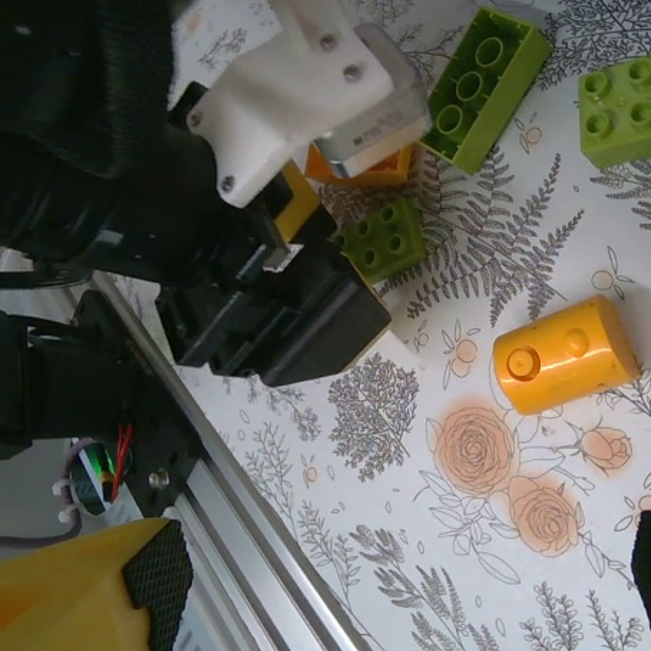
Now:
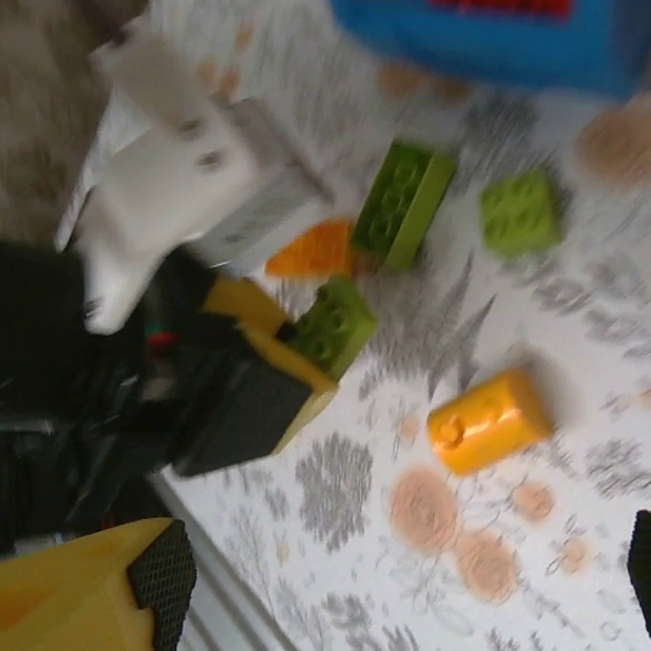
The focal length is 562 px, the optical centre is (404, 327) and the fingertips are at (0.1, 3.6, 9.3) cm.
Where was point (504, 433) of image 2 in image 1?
[588, 371]
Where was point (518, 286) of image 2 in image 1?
[614, 200]
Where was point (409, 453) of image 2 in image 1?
[462, 383]
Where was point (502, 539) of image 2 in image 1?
[565, 487]
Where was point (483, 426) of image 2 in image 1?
[565, 361]
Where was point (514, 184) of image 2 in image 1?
[629, 70]
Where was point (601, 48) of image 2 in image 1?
out of view
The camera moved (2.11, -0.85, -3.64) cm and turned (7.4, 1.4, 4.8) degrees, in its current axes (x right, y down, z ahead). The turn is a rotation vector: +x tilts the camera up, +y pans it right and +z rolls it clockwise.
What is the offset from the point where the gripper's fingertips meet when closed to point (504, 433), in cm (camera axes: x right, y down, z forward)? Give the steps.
Match in image 1: (588, 371)
Lens distortion: small
With the camera's turn undone = (588, 371) rotated by (-7.4, -1.4, -4.8) degrees = (582, 429)
Shift in x = 582 - 504 = 78 px
Pixels from centre = 582 - 404 = 178 px
Depth = (focal length * move right - pixels from centre * move ahead) / shift = (562 * 2.11 - 178 * (-3.64)) / 78 = (1185.82 - (-647.92)) / 78 = 1833.74 / 78 = 23.5 cm
Right of the camera = (x - centre x) * depth / focal length = (504 - 404) * 23.5 / 562 = 4.2 cm
Down from the camera = (y - centre y) * depth / focal length = (433 - 327) * 23.5 / 562 = 4.4 cm
From the fingertips = (right, down, depth) - fingertips = (4.2, 4.4, 23.5) - (0.1, 3.6, 9.3) = (4.1, 0.8, 14.2) cm
Between the fingers? no
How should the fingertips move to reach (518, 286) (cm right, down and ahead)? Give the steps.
Match in image 1: (614, 200)
Lens distortion: small
With the camera's turn undone = (614, 200) rotated by (-7.4, -1.4, -4.8) degrees = (586, 259)
Shift in x = 586 - 518 = 68 px
Pixels from centre = 586 - 404 = 182 px
Depth = (focal length * move right - pixels from centre * move ahead) / shift = (562 * 2.11 - 182 * (-3.64)) / 68 = (1185.82 - (-662.48)) / 68 = 1848.3 / 68 = 27.2 cm
Right of the camera = (x - centre x) * depth / focal length = (518 - 404) * 27.2 / 562 = 5.5 cm
Down from the camera = (y - centre y) * depth / focal length = (286 - 327) * 27.2 / 562 = -2.0 cm
From the fingertips = (right, down, depth) - fingertips = (5.5, -2.0, 27.2) - (0.1, 3.6, 9.3) = (5.4, -5.6, 17.9) cm
Between the fingers? no
